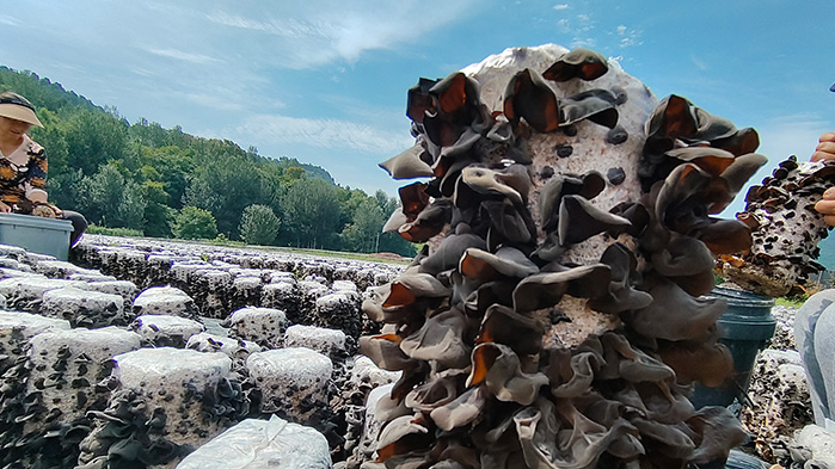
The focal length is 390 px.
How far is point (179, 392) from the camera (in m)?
0.390
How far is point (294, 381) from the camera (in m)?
0.480
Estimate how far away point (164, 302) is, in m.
0.718
